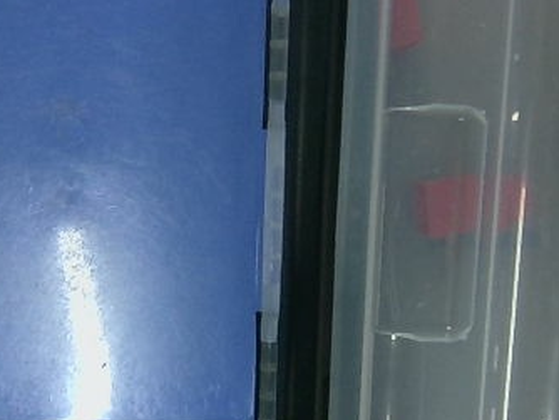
Is the spot at pixel (101, 32) less than 70 centimeters from the camera? Format: JSON
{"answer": true}

Let me check the distance from the spot at pixel (211, 54) to the spot at pixel (101, 32). Measure in cm. Round it. Format: JSON
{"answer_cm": 6}

Tell me the distance from the viewpoint to the spot at pixel (205, 107). Measure in cm. Round it. Format: JSON
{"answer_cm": 44}

quick q: the spot at pixel (166, 333) under 20 centimeters from the cam? Format: JSON
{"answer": false}

I'd like to know the distance between the spot at pixel (205, 107) and the spot at pixel (166, 333). Measure in cm. Round it. Format: JSON
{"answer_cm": 13}

Camera distance of the spot at pixel (156, 92)? Measure in cm. Round it. Format: JSON
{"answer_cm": 44}

what is distance of the spot at pixel (44, 15) to the camera
Measure in cm. Round it. Format: JSON
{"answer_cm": 43}

Need depth of the spot at pixel (211, 54) from the camera. Measure in cm. Round it. Format: JSON
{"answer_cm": 44}

